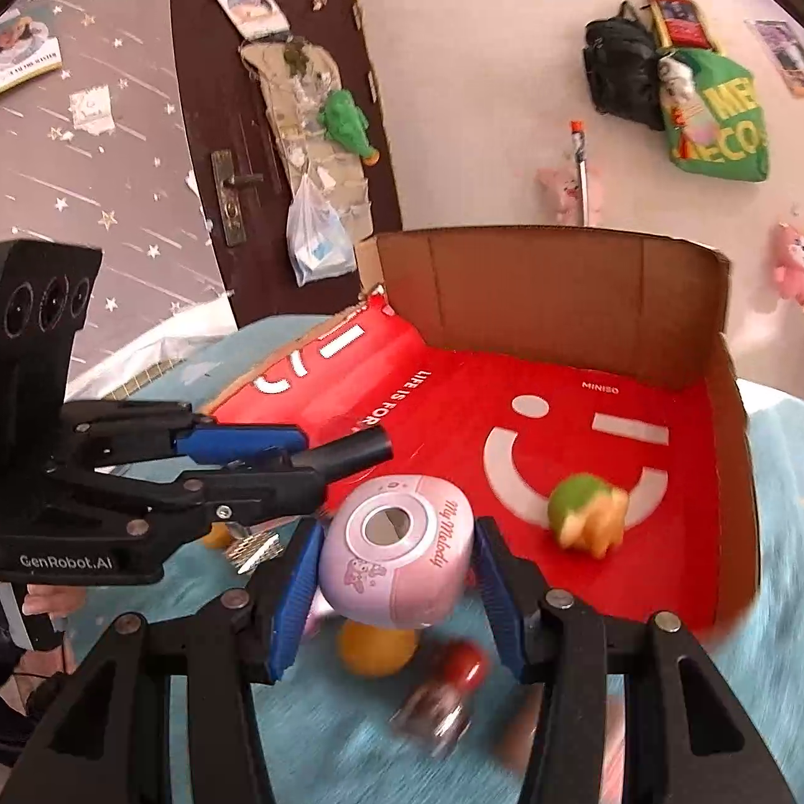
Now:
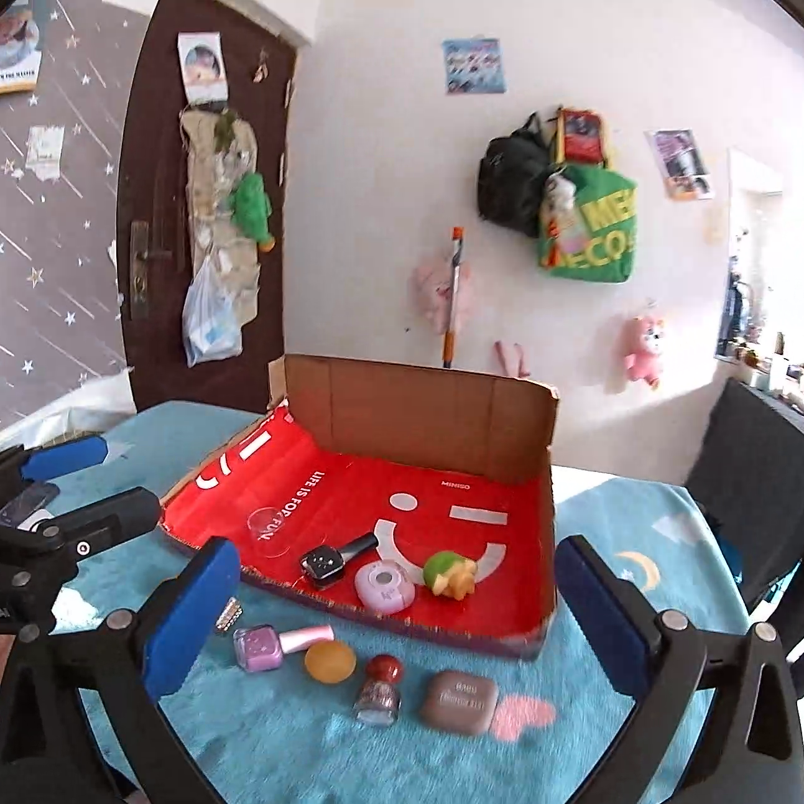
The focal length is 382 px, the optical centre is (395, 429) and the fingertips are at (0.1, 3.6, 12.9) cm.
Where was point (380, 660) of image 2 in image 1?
[457, 651]
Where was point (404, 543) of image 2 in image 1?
[526, 461]
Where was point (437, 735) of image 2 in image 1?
[513, 782]
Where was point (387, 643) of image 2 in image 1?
[478, 624]
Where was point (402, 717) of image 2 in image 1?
[465, 746]
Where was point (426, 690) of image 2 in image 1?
[515, 711]
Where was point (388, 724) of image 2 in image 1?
[440, 752]
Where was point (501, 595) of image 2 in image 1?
[661, 551]
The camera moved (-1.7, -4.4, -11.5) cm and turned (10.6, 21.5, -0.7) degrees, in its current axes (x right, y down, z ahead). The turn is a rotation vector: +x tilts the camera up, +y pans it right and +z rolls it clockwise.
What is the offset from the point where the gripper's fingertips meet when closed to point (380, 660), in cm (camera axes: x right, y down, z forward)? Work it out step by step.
Same point in image 1: (457, 651)
Lens distortion: too large to triangulate
Depth by eye ≈ 23.8 cm
Right of the camera ≈ -1.1 cm
Down from the camera ≈ 16.5 cm
Offset = (right, down, depth) - fingertips = (-1.1, 16.5, 23.8) - (0.1, 3.6, 12.9) = (-1.2, 12.9, 10.9) cm
Between the fingers? no
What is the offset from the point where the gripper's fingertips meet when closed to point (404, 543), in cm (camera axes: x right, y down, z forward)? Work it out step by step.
Same point in image 1: (526, 461)
Lens distortion: too large to triangulate
Depth by eye ≈ 38.2 cm
Right of the camera ≈ 0.9 cm
Down from the camera ≈ 11.7 cm
Offset = (right, down, depth) - fingertips = (0.9, 11.7, 38.2) - (0.1, 3.6, 12.9) = (0.8, 8.1, 25.3) cm
Between the fingers? no
